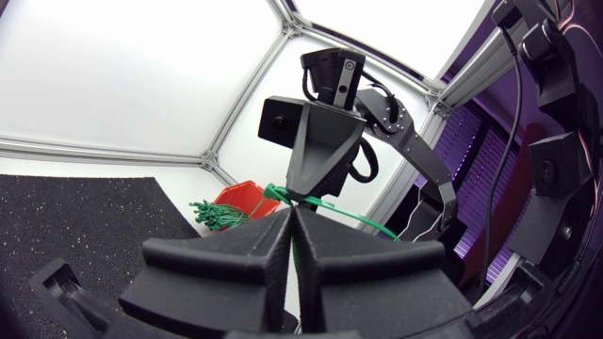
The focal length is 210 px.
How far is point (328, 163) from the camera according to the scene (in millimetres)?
126

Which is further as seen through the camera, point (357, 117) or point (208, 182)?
point (208, 182)

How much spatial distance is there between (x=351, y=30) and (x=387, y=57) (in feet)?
0.569

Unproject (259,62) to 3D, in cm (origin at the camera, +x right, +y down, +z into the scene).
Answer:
(-14.9, -41.0, 89.4)

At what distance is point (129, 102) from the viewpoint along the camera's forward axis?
1.612ft

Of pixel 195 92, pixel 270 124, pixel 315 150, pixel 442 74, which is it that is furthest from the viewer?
pixel 195 92

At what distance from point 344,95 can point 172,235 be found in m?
0.490

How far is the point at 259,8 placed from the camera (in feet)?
2.257

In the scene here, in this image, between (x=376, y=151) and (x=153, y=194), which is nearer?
(x=153, y=194)

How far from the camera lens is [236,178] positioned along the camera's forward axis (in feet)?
3.038

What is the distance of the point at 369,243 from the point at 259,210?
2.381 ft

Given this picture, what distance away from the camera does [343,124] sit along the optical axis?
0.153 m

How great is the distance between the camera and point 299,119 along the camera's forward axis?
0.664ft

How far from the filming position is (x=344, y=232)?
0.198 ft

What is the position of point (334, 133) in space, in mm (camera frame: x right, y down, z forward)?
(31, -15, 153)

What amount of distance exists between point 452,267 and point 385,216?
86.5 centimetres

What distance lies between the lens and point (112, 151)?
486mm

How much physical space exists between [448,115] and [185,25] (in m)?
0.938

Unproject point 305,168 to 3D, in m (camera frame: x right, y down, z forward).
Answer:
(0.007, 0.008, 0.118)

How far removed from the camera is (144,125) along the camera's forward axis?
58.6 cm

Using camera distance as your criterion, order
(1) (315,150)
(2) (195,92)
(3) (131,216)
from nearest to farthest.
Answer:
(1) (315,150), (3) (131,216), (2) (195,92)

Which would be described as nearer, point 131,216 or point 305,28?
point 131,216

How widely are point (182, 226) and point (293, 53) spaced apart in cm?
80.0
